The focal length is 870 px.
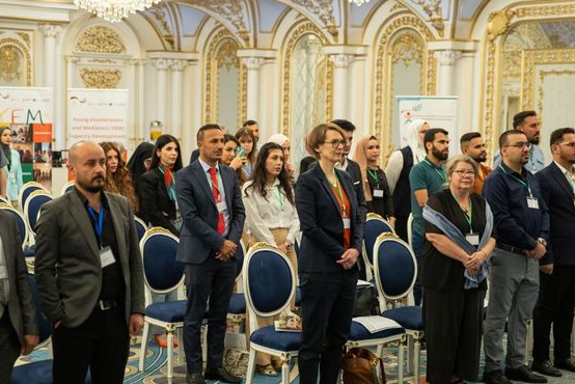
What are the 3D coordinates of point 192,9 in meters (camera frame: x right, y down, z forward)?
(-1.51, -2.90, 13.76)

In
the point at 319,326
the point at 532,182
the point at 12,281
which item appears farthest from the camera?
the point at 532,182

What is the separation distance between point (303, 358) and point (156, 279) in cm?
155

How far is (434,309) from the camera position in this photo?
16.4 ft

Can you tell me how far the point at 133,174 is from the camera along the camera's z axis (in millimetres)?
7477

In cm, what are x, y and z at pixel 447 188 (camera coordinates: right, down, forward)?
(93, -2, 503)

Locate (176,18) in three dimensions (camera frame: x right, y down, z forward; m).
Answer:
(-1.79, -2.81, 13.99)

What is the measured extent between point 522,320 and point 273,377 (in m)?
1.62

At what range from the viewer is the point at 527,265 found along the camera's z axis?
5391 mm

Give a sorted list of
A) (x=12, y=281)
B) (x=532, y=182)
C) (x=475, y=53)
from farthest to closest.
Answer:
(x=475, y=53)
(x=532, y=182)
(x=12, y=281)

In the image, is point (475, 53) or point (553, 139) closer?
point (553, 139)

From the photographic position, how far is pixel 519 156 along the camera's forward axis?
5350 millimetres

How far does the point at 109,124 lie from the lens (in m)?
12.2

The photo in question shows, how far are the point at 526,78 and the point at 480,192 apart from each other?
486cm

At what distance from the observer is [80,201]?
356 centimetres

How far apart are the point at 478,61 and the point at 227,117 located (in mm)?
4860

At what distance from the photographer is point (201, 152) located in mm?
5188

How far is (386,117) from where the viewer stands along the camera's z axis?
1220 cm

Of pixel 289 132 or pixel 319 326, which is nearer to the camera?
pixel 319 326

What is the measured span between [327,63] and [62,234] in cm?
949

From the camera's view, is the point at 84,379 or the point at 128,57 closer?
the point at 84,379

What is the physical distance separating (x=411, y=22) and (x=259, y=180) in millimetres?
6563

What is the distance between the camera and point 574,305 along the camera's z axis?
19.3ft
